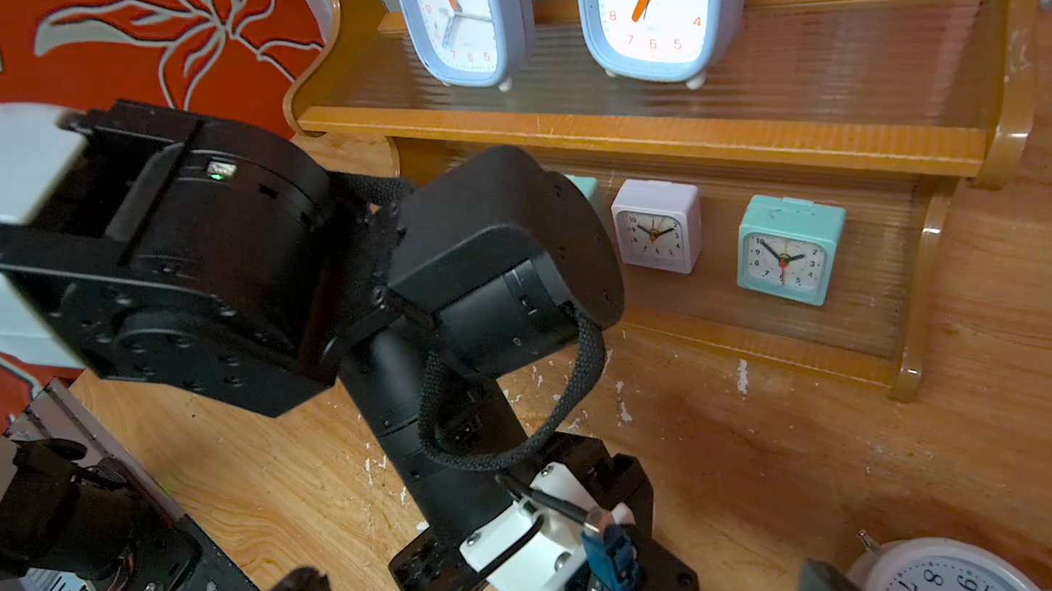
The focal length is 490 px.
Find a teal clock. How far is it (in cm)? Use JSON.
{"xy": [789, 230], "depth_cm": 31.5}
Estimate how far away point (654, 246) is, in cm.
38.9
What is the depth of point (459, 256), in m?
0.146
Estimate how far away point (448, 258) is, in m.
0.147
